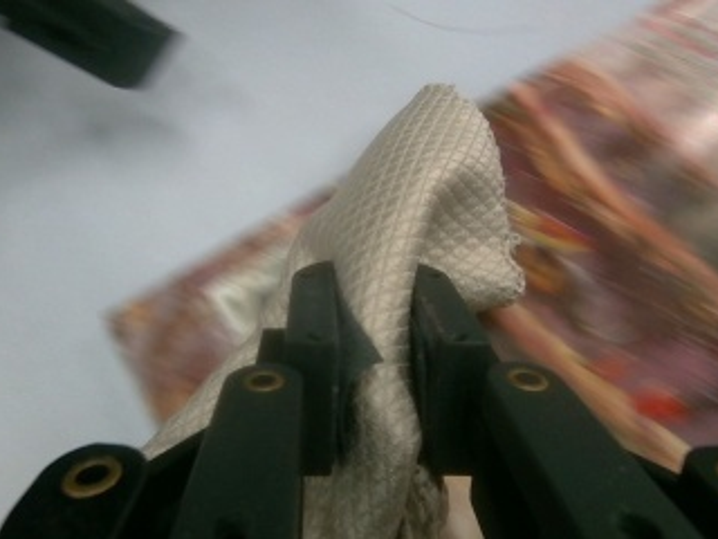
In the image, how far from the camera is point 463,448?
0.242 feet

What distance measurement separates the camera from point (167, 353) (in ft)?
0.36

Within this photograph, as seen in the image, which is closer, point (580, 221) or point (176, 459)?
point (176, 459)

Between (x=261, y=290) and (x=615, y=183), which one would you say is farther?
(x=615, y=183)

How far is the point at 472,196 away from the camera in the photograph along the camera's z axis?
9.7 cm

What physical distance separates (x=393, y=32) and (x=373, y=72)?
0.02m

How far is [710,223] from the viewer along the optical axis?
135 millimetres

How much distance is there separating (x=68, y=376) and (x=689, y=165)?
0.577 feet

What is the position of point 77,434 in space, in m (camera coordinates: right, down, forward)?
(-0.066, 0.039, 0.108)

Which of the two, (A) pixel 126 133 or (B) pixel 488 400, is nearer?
(B) pixel 488 400

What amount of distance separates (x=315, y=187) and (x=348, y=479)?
0.289 ft

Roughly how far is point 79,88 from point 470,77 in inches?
5.20

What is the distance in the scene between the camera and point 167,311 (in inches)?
4.57

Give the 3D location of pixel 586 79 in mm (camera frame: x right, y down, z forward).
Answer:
(71, -60, 158)

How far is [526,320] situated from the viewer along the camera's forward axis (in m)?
0.12

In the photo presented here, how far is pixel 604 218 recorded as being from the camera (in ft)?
0.44

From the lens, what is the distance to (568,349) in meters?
0.12

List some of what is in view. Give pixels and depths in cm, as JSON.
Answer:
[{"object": "bunched beige cloth", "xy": [418, 189], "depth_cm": 9.0}]
